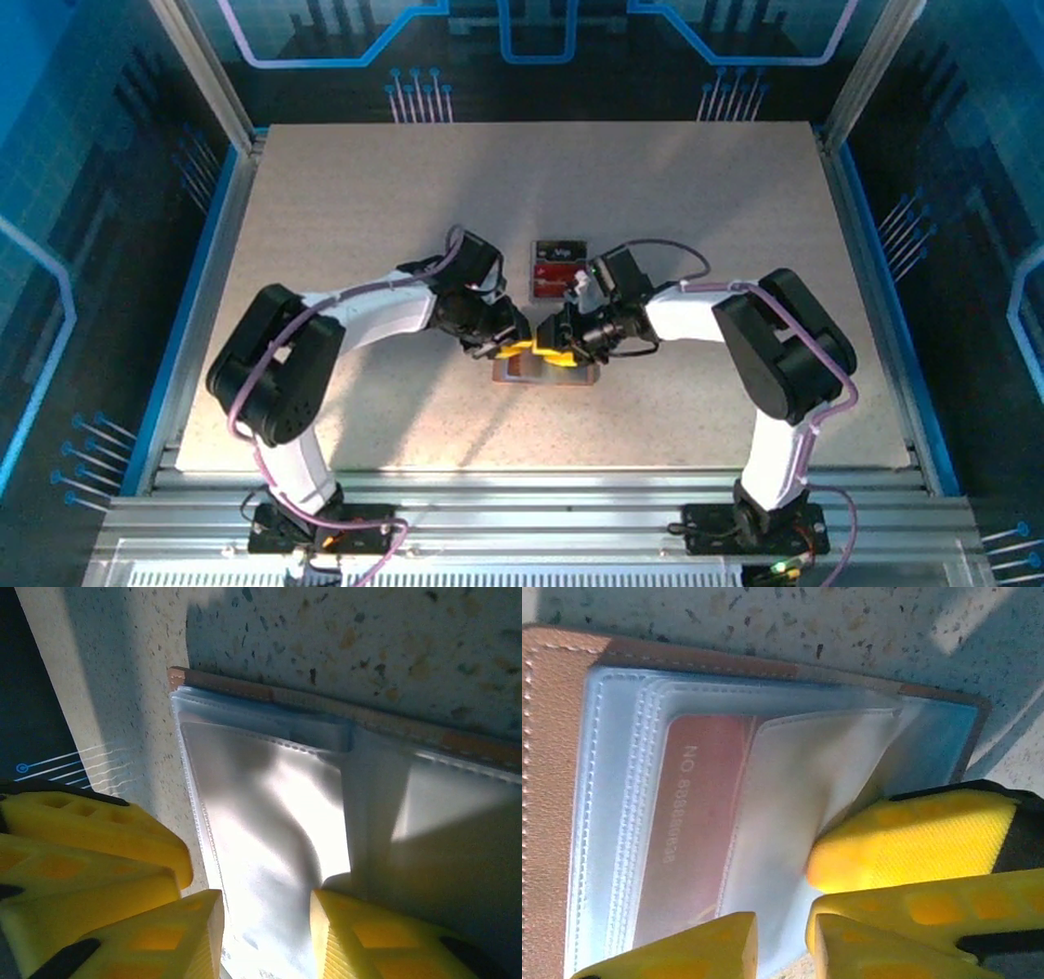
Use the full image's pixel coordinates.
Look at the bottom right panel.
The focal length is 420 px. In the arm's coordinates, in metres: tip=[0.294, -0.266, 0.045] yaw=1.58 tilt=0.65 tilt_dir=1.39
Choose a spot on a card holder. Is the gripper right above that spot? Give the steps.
Card holder: pixel (536, 824)
Where the gripper would land: (724, 864)
Gap right in the picture ≈ -0.037 m
Gap up in the picture ≈ 0.027 m
Picture right, in the arm's axes = (cos(yaw), sin(yaw)) = (cos(1.58), sin(1.58)) = (-0.009, 1.000)
Picture up, in the arm's axes = (-sin(yaw), cos(yaw)) = (-1.000, -0.009)
Move = gap right × picture right + gap up × picture up = -0.037 × (-0.009, 1.000) + 0.027 × (-1.000, -0.009) = (-0.027, -0.037) m
Target = tip + move = (0.294, -0.266) + (-0.027, -0.037) = (0.267, -0.303) m
Length of the move = √((-0.027)² + (-0.037)²) = 0.046 m
Lined up (within 0.02 m)? 0.046 ≥ 0.02, so no
